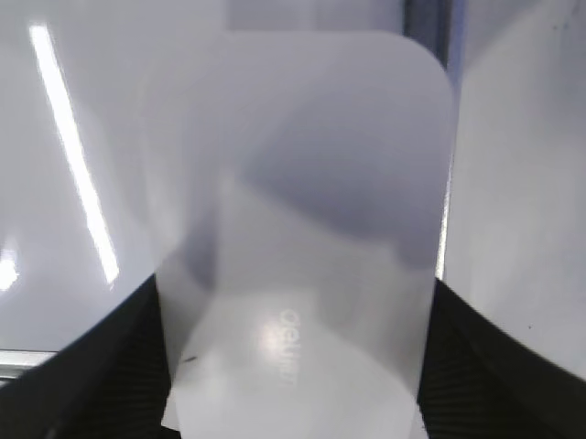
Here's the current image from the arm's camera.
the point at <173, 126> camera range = 0.08 metres
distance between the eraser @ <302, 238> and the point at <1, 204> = 0.16 metres
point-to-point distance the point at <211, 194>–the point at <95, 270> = 0.14 metres
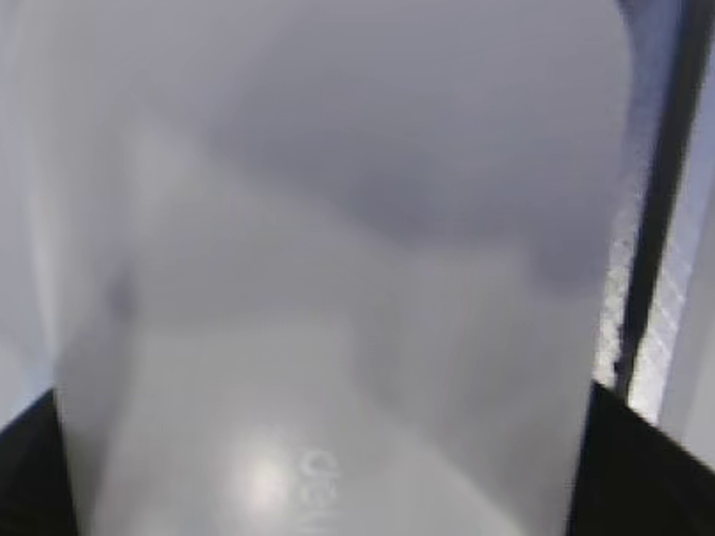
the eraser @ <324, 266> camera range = 0.09 metres
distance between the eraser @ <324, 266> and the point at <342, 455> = 0.02 metres
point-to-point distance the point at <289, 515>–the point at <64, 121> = 0.05 metres
